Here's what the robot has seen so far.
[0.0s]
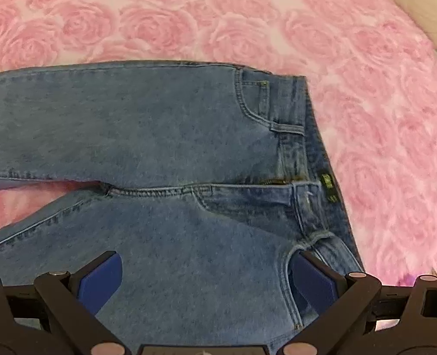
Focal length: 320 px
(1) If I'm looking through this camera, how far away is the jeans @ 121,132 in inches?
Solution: About 16 in.
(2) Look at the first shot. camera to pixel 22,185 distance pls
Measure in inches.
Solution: Pixel 22,185 sits about 15 in away.
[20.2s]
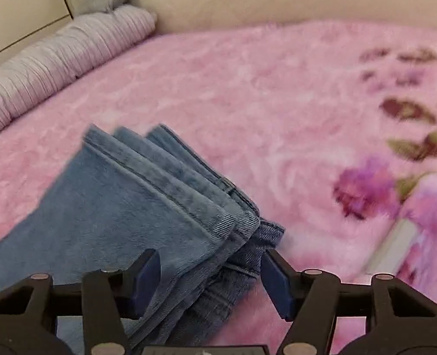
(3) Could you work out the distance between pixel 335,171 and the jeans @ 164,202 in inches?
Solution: ~5 in
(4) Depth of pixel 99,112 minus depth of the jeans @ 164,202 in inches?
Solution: Pixel 99,112 is 15 in farther back.
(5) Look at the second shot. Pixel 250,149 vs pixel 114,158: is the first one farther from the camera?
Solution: Yes.
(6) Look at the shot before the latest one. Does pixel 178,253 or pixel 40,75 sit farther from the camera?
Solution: It's pixel 40,75.
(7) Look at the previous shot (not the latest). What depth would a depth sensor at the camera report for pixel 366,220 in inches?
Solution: Its depth is about 17 in.
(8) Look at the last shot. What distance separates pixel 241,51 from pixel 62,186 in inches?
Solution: 18 in or so.
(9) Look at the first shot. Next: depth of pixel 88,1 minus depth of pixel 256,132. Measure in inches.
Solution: About 3 in.
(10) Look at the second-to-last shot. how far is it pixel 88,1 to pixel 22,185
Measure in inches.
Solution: roughly 15 in
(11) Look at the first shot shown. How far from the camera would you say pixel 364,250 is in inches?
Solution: 16 in.
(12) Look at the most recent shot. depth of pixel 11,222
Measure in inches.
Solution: It's about 15 in away.
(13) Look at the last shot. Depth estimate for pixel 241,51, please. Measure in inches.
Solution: 23 in or so.
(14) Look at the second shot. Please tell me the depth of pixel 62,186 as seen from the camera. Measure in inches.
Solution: Close to 9 in.
